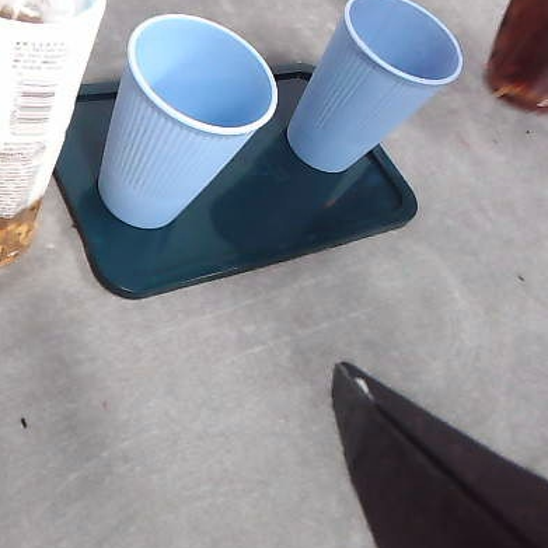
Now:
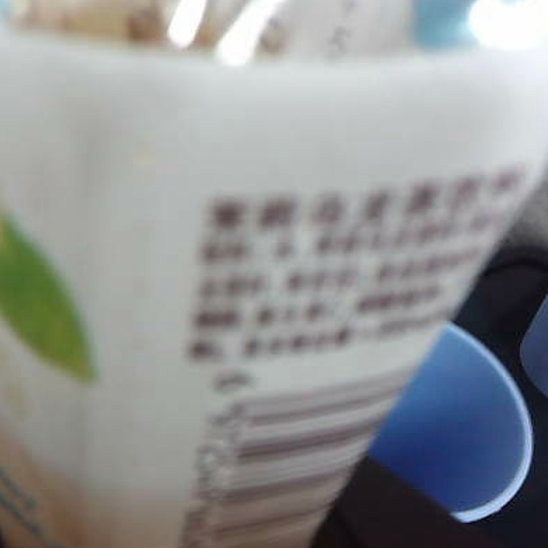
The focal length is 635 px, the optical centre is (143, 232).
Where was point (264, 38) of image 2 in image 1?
out of view
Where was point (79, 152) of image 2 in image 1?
out of view
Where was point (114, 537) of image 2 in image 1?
out of view
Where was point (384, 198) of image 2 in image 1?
out of view
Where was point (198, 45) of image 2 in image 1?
out of view
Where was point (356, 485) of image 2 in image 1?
on the gripper
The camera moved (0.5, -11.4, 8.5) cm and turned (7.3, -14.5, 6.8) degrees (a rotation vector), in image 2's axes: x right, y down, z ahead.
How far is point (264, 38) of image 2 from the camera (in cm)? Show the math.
Same point in image 1: out of view, so can't triangulate
Depth: about 8.3 cm
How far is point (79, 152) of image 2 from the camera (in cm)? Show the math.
Same point in image 1: out of view, so can't triangulate
Depth: about 4.3 cm
